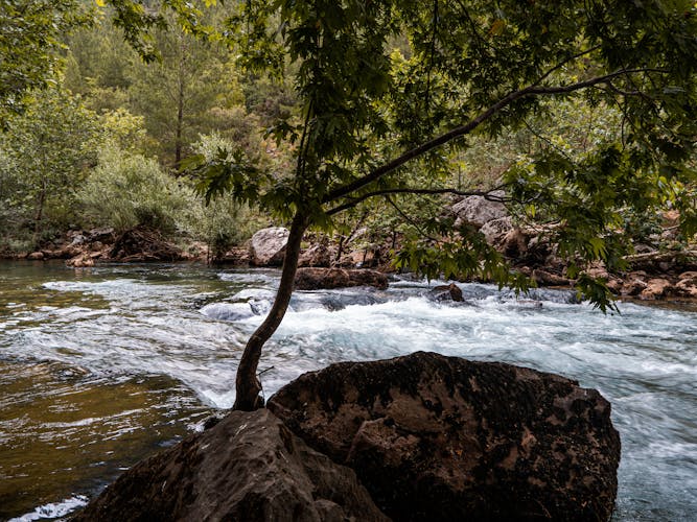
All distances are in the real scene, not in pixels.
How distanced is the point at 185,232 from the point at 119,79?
100 feet

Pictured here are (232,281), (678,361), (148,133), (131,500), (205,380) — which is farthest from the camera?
(148,133)

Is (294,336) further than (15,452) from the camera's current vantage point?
Yes

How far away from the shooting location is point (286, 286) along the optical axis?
3.17 m

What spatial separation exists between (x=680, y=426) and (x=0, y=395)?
23.3ft

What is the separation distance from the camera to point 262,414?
7.42ft

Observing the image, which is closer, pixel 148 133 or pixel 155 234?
pixel 155 234

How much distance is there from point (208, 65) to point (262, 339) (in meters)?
35.3

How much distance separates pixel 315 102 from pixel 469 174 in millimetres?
28916

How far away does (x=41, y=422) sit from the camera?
12.0 ft

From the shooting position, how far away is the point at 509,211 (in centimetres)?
315

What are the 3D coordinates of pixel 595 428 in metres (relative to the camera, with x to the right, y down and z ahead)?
(1.69, 1.15, 2.89)

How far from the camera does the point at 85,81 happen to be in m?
43.1

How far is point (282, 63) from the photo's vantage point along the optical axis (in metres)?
4.02

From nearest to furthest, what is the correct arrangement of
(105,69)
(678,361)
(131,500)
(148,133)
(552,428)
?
1. (131,500)
2. (552,428)
3. (678,361)
4. (148,133)
5. (105,69)

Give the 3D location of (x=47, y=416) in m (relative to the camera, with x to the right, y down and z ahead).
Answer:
(-2.77, 1.43, 3.78)

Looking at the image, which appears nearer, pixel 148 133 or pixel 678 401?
pixel 678 401

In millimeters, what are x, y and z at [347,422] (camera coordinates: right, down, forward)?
(-10, 1132, 2922)

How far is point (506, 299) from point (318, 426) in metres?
10.5

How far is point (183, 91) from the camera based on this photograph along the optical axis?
107 ft

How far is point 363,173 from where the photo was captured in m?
3.78

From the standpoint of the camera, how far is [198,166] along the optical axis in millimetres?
2188

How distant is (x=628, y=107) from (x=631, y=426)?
10.7ft
